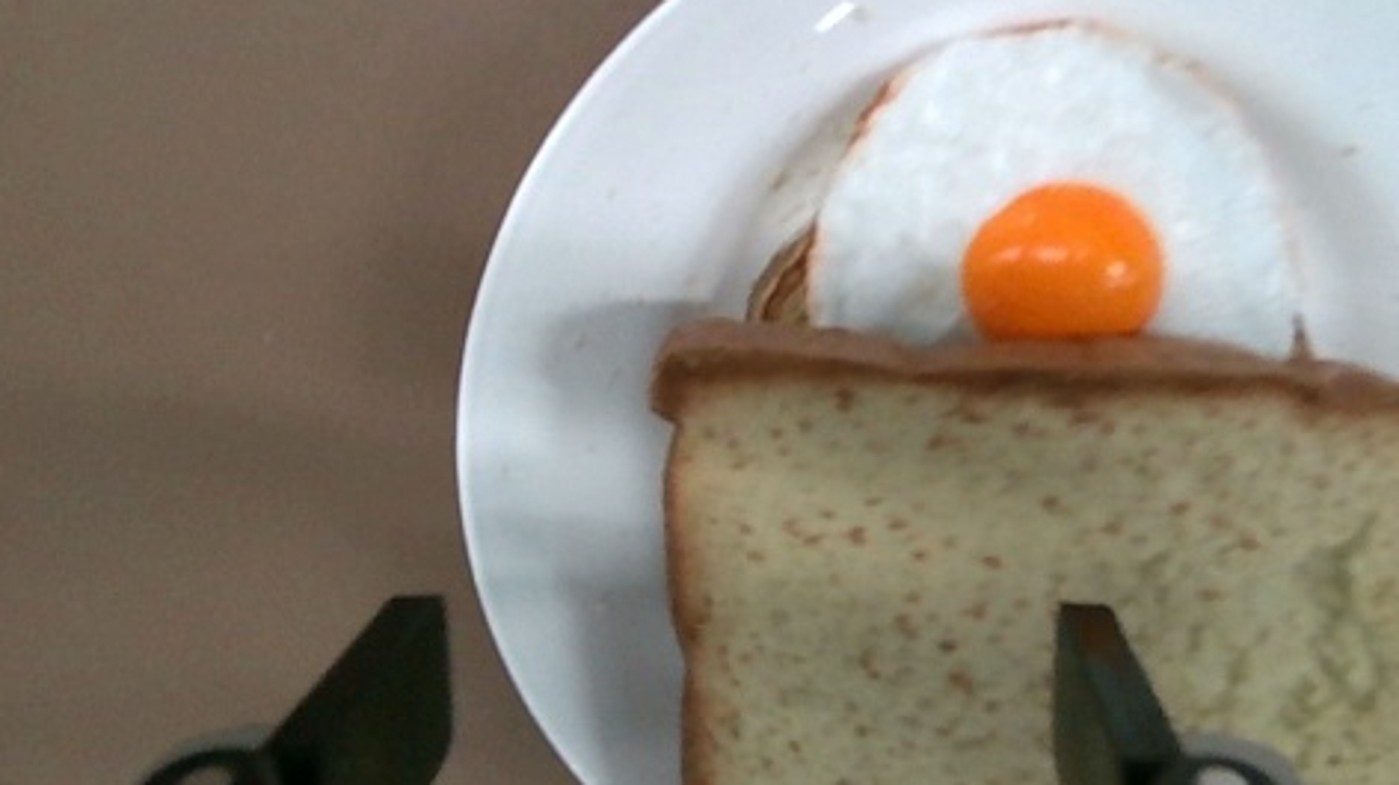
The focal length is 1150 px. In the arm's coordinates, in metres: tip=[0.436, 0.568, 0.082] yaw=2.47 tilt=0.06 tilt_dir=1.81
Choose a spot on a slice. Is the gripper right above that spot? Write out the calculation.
Slice: at (884, 513)
Spot straight below the gripper: (762, 547)
Gap right in the image ≈ 0.021 m
Gap up in the image ≈ 0.006 m
Image right, in the arm's axes = (cos(yaw), sin(yaw)) = (cos(2.47), sin(2.47)) = (-0.783, 0.622)
Image up, in the arm's axes = (-sin(yaw), cos(yaw)) = (-0.622, -0.783)
Move = gap right · image right + gap up · image up = 0.021 · (-0.783, 0.622) + 0.006 · (-0.622, -0.783) = (-0.020, 0.008) m
New position = tip + move = (0.436, 0.568) + (-0.020, 0.008) = (0.416, 0.576) m
Distance to move = √((-0.020)² + 0.008²) = 0.022 m
Lined up (within 0.02 m)? 0.022 ≥ 0.02, so no
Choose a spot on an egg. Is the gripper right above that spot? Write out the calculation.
Egg: at (1044, 182)
Spot straight below the gripper: (762, 547)
Gap right in the image ≈ 0.054 m
Gap up in the image ≈ 0.059 m
Image right, in the arm's axes = (cos(yaw), sin(yaw)) = (cos(2.47), sin(2.47)) = (-0.783, 0.622)
Image up, in the arm's axes = (-sin(yaw), cos(yaw)) = (-0.622, -0.783)
Move = gap right · image right + gap up · image up = 0.054 · (-0.783, 0.622) + 0.059 · (-0.622, -0.783) = (-0.079, -0.013) m
New position = tip + move = (0.436, 0.568) + (-0.079, -0.013) = (0.357, 0.555) m
Distance to move = √((-0.079)² + (-0.013)²) = 0.080 m
Lined up (within 0.02 m)? 0.080 ≥ 0.02, so no
